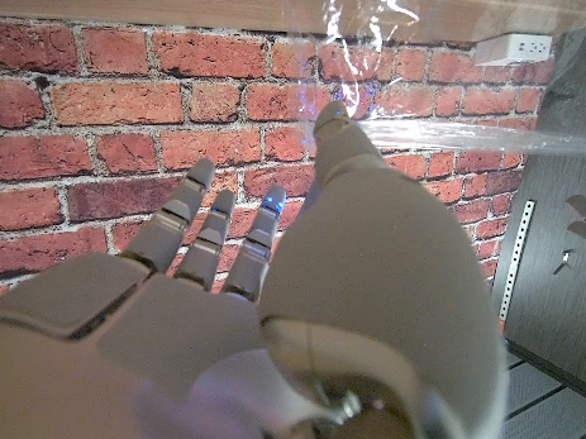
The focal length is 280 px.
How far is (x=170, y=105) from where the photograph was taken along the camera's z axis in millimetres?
449

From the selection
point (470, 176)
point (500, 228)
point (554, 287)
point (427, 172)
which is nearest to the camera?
point (427, 172)

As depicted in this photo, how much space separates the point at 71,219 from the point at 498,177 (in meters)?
1.074

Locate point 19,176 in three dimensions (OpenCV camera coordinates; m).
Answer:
(-0.409, -0.060, 0.375)

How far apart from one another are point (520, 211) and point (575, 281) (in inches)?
16.72

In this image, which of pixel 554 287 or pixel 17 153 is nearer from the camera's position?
pixel 17 153

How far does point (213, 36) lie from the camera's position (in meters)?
0.460

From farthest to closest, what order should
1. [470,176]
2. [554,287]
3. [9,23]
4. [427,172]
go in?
[554,287] → [470,176] → [427,172] → [9,23]

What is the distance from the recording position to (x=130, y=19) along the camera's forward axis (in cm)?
38.9

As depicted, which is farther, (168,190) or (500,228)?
(500,228)

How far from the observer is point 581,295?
1704 mm

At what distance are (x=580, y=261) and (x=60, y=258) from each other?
7.504ft

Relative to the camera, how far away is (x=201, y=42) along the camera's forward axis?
0.453 m

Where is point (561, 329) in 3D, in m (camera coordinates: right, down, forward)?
(1.518, 0.588, 1.803)

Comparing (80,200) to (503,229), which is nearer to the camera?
(80,200)

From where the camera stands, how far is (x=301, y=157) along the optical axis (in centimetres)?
58.6

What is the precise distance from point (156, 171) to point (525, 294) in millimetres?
2274

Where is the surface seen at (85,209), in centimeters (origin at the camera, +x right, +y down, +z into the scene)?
(-34.1, -1.5, 42.4)

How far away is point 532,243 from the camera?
73.91 inches

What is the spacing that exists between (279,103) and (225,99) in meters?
0.103

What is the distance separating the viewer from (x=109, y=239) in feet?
1.479

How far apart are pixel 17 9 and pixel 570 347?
2561 mm

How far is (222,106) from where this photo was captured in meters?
0.489
